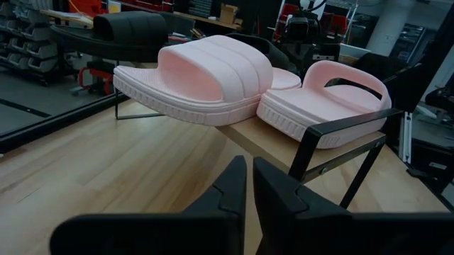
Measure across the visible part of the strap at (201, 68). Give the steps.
Real span ≈ 8.1 cm
Edge pixels: (165, 47), (243, 93)
Span in the image = √((243 - 165)² + (93 - 47)²) = 91 px
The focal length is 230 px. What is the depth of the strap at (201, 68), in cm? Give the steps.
Distance = focal length · real span / span in the image = 230 · 8.1 / 91 = 20.5 cm
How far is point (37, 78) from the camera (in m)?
2.661
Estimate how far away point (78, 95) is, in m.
2.559
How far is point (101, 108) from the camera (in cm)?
49.2
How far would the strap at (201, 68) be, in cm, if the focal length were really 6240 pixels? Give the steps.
Distance = focal length · real span / span in the image = 6240 · 8.1 / 91 = 555.4 cm
